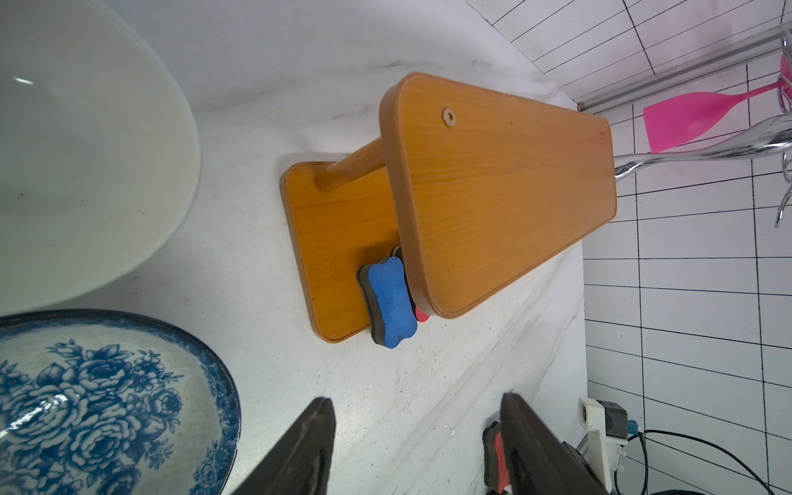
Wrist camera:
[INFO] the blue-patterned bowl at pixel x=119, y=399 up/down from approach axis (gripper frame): Down by 43 millimetres.
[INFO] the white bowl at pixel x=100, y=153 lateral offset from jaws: Left by 161 millimetres.
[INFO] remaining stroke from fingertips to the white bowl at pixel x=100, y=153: 88 millimetres.
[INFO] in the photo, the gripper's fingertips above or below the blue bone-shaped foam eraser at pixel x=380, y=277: Below.
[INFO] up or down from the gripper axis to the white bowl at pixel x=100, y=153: Up.
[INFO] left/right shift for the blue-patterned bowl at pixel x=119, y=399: Left by 150 millimetres.
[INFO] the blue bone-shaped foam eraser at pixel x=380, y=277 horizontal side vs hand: Left.
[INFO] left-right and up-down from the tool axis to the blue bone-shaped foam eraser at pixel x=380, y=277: Left by 22 millimetres / down by 37 millimetres.
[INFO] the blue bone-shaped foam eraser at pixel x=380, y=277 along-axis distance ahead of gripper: 135 millimetres.
